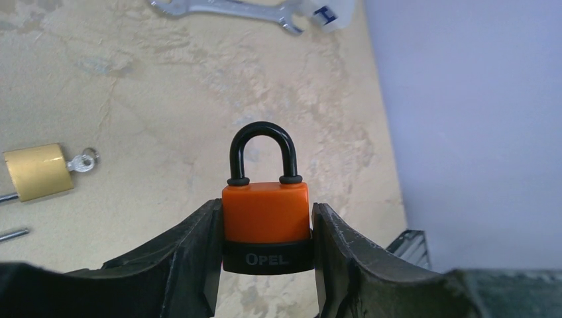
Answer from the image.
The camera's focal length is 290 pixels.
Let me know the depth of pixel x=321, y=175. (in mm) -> 432
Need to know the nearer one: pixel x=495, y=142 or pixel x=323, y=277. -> pixel x=323, y=277
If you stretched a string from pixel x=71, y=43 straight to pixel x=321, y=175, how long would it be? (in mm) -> 328
